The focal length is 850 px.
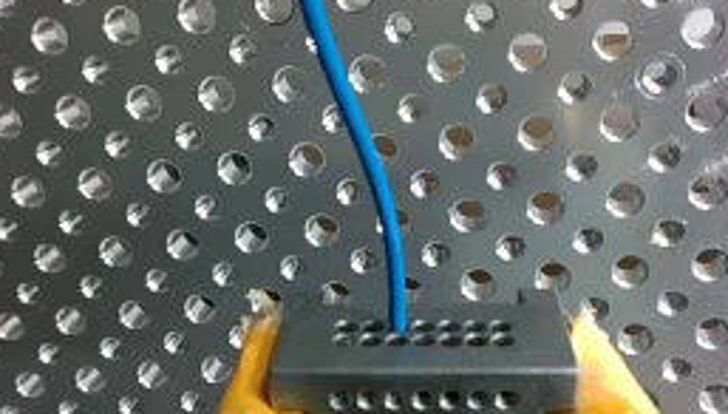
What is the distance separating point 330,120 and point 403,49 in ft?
0.09

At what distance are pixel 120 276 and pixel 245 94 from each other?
67 mm

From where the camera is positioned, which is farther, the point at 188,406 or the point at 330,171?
the point at 188,406

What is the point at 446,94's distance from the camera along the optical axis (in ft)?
0.70

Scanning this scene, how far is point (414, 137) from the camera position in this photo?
218 millimetres

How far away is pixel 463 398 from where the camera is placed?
10.9 centimetres

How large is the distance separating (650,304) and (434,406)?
0.430 feet

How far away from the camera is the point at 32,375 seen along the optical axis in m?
0.27

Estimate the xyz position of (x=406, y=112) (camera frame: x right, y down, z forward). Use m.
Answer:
(0.011, -0.024, 0.218)

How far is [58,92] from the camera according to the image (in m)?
0.23

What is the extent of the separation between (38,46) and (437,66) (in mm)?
104

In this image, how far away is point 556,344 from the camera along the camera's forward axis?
111 millimetres

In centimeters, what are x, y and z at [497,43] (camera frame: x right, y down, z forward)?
(3.2, -3.9, 20.7)

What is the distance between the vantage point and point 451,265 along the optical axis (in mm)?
228

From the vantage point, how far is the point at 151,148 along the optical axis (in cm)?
23.2

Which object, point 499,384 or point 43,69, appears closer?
point 499,384

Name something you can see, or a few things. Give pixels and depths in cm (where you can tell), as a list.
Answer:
- dark grey connector [429, 372]: 10.9 cm
- blue cable [349, 103]

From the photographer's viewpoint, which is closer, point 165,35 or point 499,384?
point 499,384
